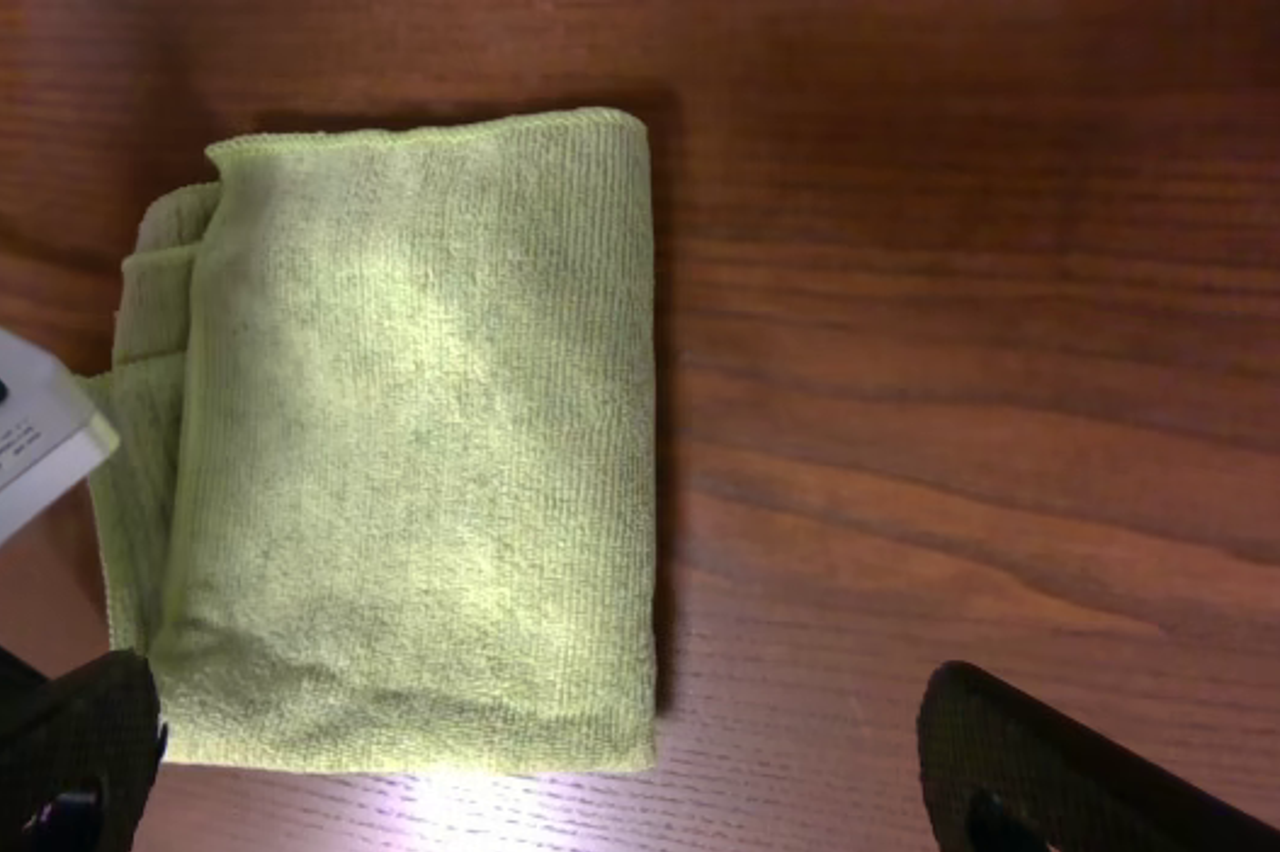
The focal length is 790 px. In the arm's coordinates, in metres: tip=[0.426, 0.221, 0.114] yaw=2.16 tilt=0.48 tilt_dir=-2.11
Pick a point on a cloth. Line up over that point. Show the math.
Cloth: pixel (372, 489)
Spot straight below the gripper: (615, 583)
Gap right in the picture ≈ -0.065 m
Gap up in the picture ≈ 0.020 m
Picture right, in the arm's axes = (cos(yaw), sin(yaw)) = (cos(2.16), sin(2.16)) = (-0.556, 0.831)
Picture up, in the arm's axes = (-sin(yaw), cos(yaw)) = (-0.831, -0.556)
Move = gap right × picture right + gap up × picture up = -0.065 × (-0.556, 0.831) + 0.020 × (-0.831, -0.556) = (0.020, -0.065) m
Target = tip + move = (0.426, 0.221) + (0.020, -0.065) = (0.446, 0.156) m
Length of the move = √(0.020² + (-0.065)²) = 0.068 m
Lined up already (within 0.02 m)? 0.068 ≥ 0.02, so no
